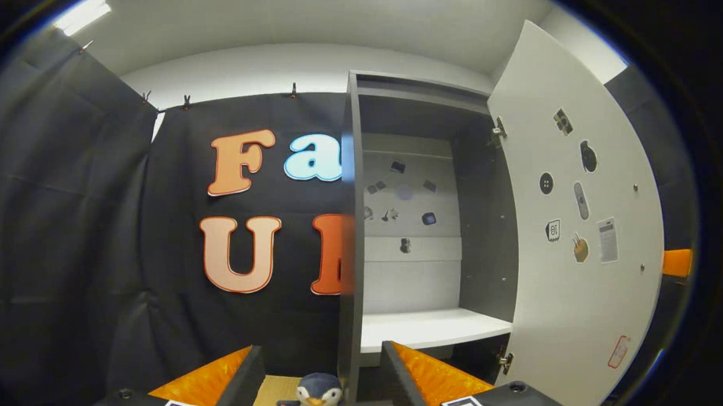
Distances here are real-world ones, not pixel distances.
the point at (450,133) to the point at (184,254) straight line: 1.084 m
camera-to-point at (233,226) distance: 0.820 m
estimated 3D distance, the point at (184,62) to the point at (435,159): 1.587 m
depth at the point at (320,335): 0.744 m
the point at (450,133) depth estimate: 0.765 m
